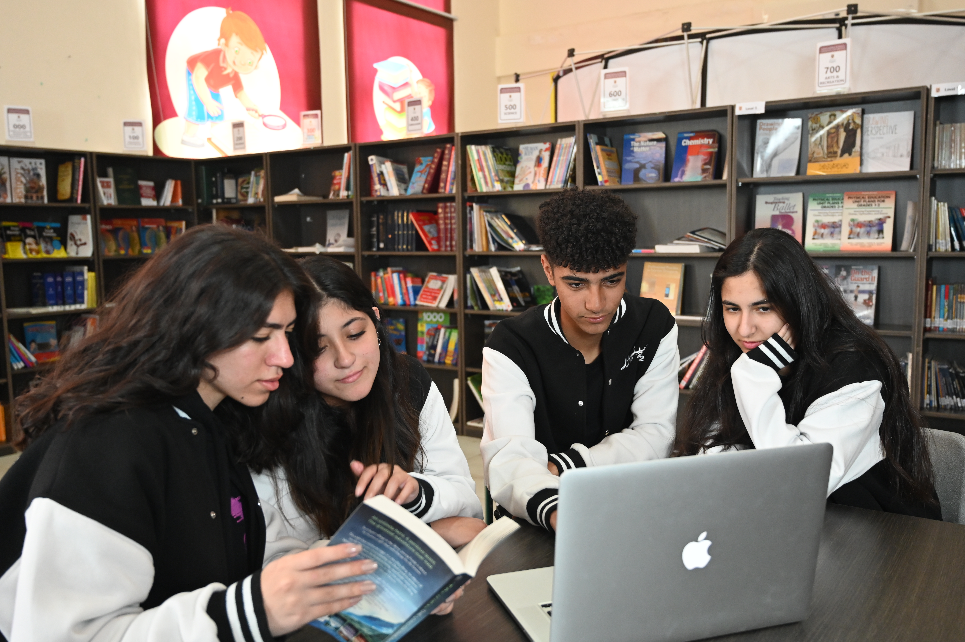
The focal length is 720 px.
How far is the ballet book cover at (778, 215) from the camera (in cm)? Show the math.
Endpoints: (801, 192), (801, 244)
True size ~ 25.8 cm
Apparent size = 244 - 192 = 52 px
Depth = focal length * true size / apparent size = 720 * 25.8 / 52 = 357.2 cm
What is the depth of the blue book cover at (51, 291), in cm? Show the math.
Endpoints: (48, 272), (51, 306)
True size ~ 20.9 cm
Apparent size = sqrt((51 - 48)**2 + (306 - 272)**2) = 34 px
Depth = focal length * true size / apparent size = 720 * 20.9 / 34 = 442.6 cm
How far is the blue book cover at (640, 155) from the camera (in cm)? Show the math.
Endpoints: (643, 132), (643, 182)
True size ~ 26.7 cm
Apparent size = 182 - 132 = 50 px
Depth = focal length * true size / apparent size = 720 * 26.7 / 50 = 384.5 cm
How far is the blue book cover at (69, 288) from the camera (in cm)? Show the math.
Endpoints: (68, 270), (69, 305)
True size ~ 22.0 cm
Apparent size = sqrt((69 - 68)**2 + (305 - 270)**2) = 35 px
Depth = focal length * true size / apparent size = 720 * 22.0 / 35 = 452.6 cm
